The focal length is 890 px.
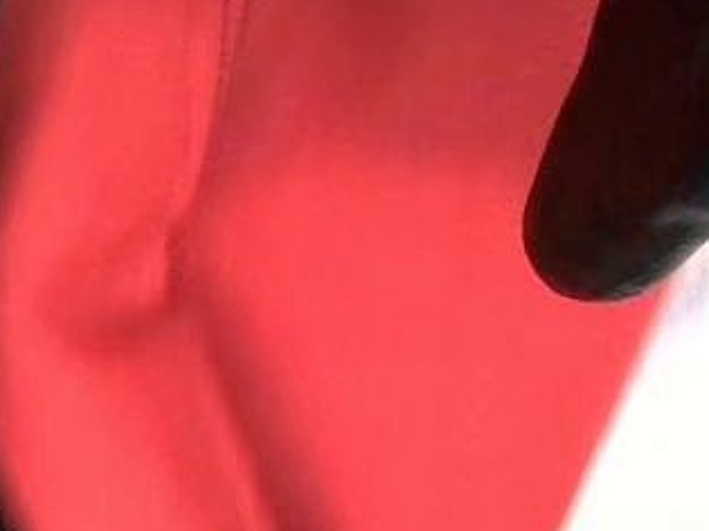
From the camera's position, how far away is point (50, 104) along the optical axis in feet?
0.30

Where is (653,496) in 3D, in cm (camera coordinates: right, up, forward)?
(19.5, -15.3, 60.7)

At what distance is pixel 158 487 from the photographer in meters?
0.10

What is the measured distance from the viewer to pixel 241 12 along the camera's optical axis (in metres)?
0.11

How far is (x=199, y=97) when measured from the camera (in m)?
0.11

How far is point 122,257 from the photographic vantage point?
0.325ft

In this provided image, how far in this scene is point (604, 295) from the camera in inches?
3.85

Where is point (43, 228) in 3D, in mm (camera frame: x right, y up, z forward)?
(-32, 4, 89)

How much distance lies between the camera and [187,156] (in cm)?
10.7

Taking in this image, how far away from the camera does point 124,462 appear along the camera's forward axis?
9.7 centimetres

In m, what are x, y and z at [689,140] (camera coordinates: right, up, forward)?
(0.025, 0.009, 0.073)

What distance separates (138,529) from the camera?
0.10 metres
